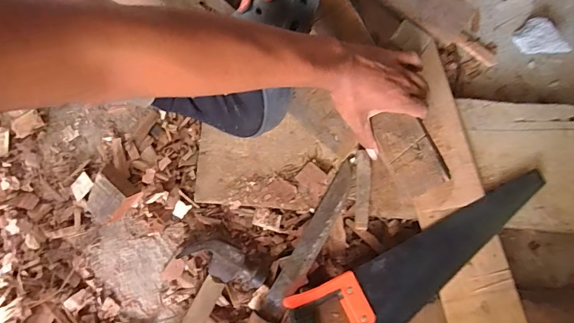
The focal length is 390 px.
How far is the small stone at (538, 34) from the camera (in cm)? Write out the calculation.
Edge pixels: (511, 42), (568, 42)
Physical span ≈ 9.4 cm
Apparent span = 568 - 511 = 57 px
Depth = focal length · physical span / apparent span = 390 · 9.4 / 57 = 64.3 cm
